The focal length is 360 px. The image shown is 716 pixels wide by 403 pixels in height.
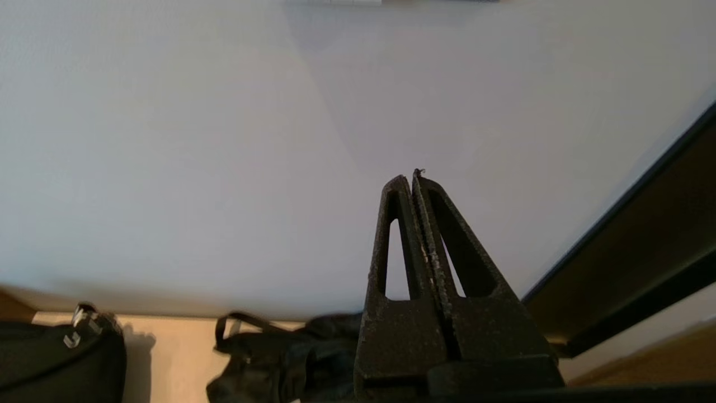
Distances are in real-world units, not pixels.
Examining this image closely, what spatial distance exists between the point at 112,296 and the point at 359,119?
0.730 metres

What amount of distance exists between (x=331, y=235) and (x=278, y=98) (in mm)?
256

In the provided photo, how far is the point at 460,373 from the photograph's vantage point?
65 mm

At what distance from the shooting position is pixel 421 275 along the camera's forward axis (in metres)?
0.090

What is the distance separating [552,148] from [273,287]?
1.811ft

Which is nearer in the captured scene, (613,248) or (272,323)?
(613,248)

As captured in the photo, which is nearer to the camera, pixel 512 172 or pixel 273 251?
pixel 512 172

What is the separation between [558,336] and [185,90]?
1089 mm

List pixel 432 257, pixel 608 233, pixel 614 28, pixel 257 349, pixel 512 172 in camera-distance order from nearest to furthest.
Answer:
pixel 432 257, pixel 614 28, pixel 512 172, pixel 608 233, pixel 257 349

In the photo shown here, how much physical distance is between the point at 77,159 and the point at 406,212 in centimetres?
51.1

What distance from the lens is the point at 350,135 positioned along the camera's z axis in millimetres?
410

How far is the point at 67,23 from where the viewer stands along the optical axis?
317mm

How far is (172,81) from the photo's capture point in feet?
1.185

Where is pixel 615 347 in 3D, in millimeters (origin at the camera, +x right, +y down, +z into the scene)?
(760, 420, 1056)

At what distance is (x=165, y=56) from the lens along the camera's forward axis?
0.341 metres

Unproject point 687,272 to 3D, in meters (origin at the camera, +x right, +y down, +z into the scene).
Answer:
(0.623, 0.127, 0.675)

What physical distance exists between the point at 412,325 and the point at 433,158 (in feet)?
1.230

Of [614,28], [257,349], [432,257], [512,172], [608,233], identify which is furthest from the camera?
[257,349]

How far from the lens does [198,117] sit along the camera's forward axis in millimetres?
396

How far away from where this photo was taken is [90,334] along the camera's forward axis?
2.199ft

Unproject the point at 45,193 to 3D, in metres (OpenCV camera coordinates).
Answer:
(-0.448, -0.017, 0.510)

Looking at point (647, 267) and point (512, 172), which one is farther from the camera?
point (647, 267)

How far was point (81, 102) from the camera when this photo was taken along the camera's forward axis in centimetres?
38.4
